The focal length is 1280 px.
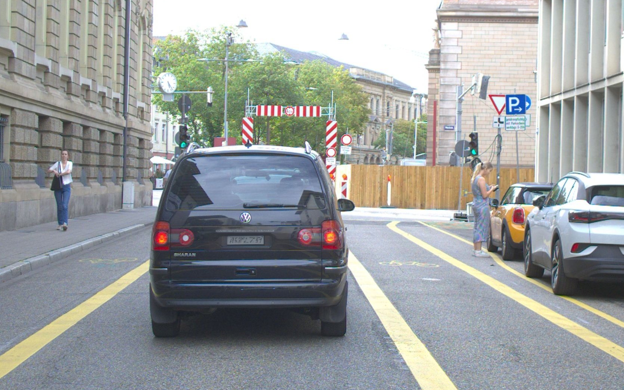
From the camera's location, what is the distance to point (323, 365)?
9959 mm

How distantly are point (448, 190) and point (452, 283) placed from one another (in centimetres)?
4142

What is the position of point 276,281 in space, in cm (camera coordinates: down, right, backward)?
(71, -29, -1056)

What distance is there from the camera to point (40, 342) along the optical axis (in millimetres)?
11428

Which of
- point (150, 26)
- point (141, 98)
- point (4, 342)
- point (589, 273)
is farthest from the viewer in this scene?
point (150, 26)

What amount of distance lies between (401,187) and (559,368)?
161ft

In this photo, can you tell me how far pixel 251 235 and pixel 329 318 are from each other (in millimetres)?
1079

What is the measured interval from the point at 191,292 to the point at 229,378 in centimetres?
147

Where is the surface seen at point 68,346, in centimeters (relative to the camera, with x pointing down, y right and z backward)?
(130, -210, -1097)

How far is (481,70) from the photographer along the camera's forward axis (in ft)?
209

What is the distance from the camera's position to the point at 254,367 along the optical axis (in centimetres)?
984

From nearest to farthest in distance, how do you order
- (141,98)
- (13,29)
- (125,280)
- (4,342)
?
(4,342) < (125,280) < (13,29) < (141,98)

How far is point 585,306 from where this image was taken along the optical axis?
50.6ft

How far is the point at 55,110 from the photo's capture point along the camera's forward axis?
3147 cm

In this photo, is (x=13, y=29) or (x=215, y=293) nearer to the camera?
(x=215, y=293)

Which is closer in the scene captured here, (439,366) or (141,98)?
(439,366)

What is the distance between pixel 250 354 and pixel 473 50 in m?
54.6

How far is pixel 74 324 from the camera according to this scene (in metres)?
12.7

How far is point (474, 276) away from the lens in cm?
1915

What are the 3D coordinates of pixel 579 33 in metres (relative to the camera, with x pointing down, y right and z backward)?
(-5.05, 8.41, -40.30)

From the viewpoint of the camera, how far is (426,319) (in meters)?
13.3

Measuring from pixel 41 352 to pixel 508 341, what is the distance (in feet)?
13.7

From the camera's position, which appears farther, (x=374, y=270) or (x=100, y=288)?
(x=374, y=270)
